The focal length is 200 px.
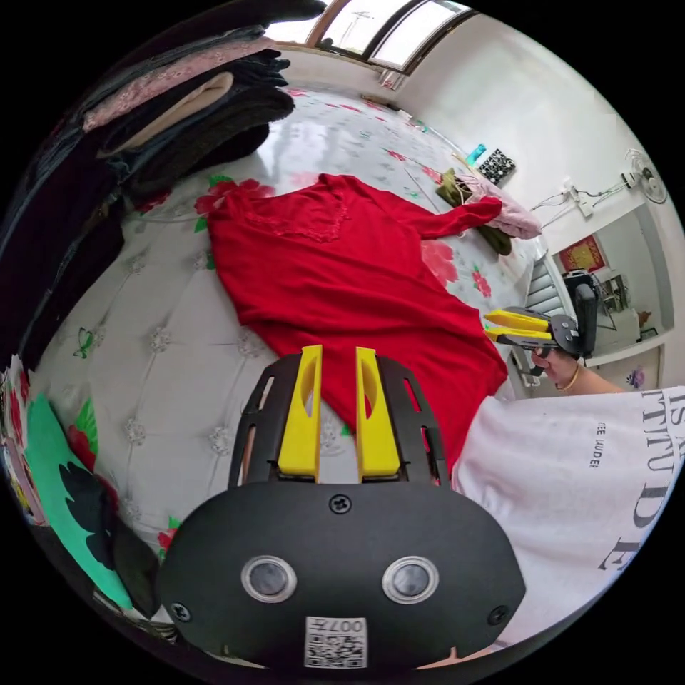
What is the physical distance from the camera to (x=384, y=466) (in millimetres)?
61

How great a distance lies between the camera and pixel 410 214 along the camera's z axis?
0.363 metres

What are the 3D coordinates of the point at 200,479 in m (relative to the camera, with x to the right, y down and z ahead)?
(-0.156, 0.141, 0.153)

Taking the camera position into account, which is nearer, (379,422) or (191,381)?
(379,422)

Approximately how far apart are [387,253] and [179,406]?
35.2cm

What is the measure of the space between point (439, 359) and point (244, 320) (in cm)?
27.3

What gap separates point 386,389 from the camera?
0.300ft

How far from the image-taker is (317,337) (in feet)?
0.759

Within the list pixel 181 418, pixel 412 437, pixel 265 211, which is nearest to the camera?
pixel 412 437

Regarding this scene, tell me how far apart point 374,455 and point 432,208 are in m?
0.584

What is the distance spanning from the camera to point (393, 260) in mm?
299

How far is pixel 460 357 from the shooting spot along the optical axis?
0.304 metres

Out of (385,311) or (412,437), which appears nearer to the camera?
(412,437)

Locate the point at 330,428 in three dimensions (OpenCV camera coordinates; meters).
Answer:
(-0.017, 0.091, 0.217)

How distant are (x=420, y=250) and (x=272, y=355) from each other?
0.992 feet

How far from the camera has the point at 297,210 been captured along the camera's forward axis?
0.884ft

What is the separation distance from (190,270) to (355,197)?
313 millimetres

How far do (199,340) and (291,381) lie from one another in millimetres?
168

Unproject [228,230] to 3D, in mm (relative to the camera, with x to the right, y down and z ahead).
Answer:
(-154, -156, 213)

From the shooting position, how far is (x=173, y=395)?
165 mm

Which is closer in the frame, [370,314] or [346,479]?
[346,479]

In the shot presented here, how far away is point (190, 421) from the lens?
0.167 m

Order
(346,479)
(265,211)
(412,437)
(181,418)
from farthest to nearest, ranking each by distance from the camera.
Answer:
(265,211), (346,479), (181,418), (412,437)
